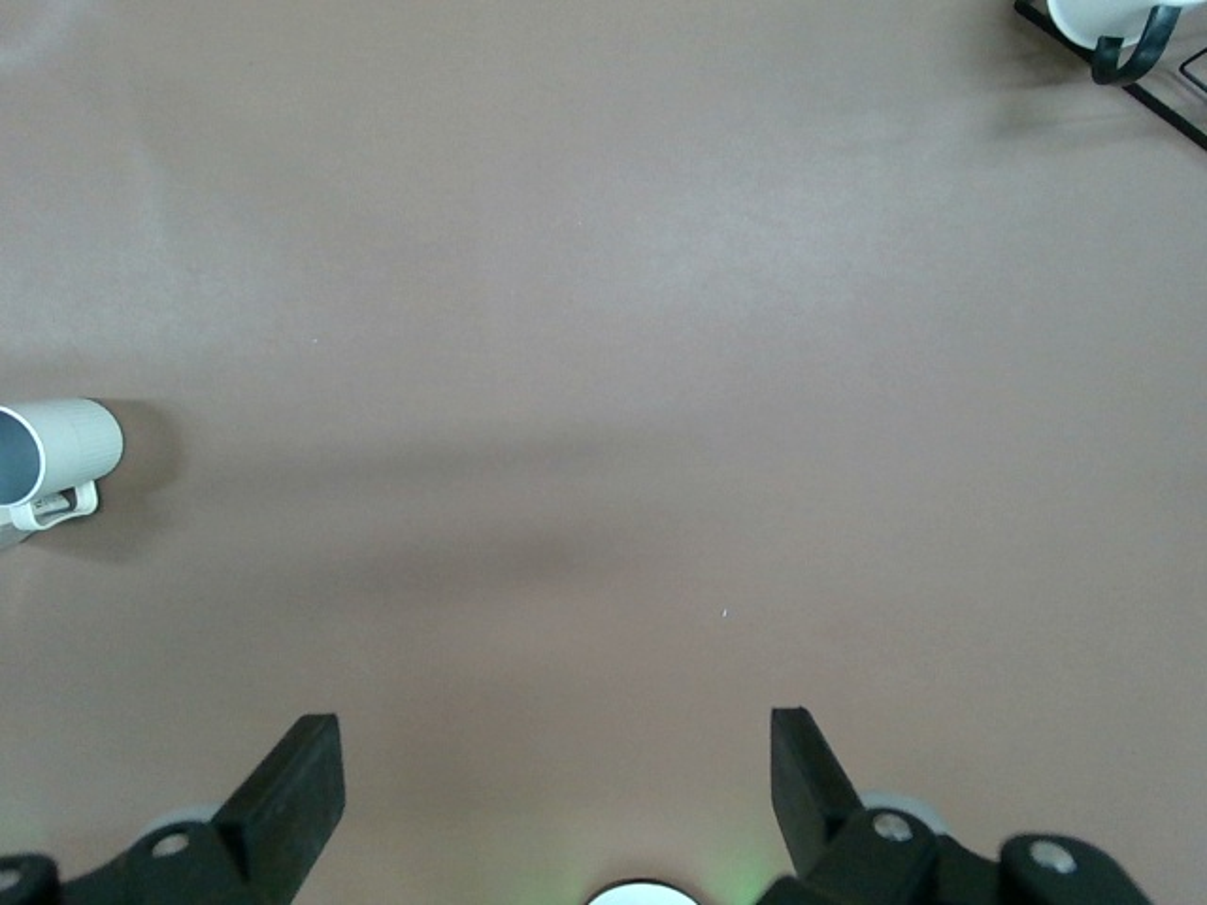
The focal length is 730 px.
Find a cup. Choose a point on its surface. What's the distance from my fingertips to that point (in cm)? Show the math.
Where the fingertips would meet: pixel (560, 721), depth ≈ 16.4 cm
Cup: pixel (61, 444), depth ≈ 58.0 cm
Forward = object depth - fingertip depth = 58.0 - 16.4 = 41.6 cm
Right of the fingertips ≈ -42.8 cm
Down from the fingertips ≈ -6.9 cm
Straight-line distance = sqrt(forward^2 + right^2 + down^2) = sqrt(41.6^2 + (-42.8)^2 + (-6.9)^2) = 60.1 cm
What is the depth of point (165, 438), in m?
0.664
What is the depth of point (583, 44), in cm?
58.7
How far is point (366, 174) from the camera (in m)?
0.614
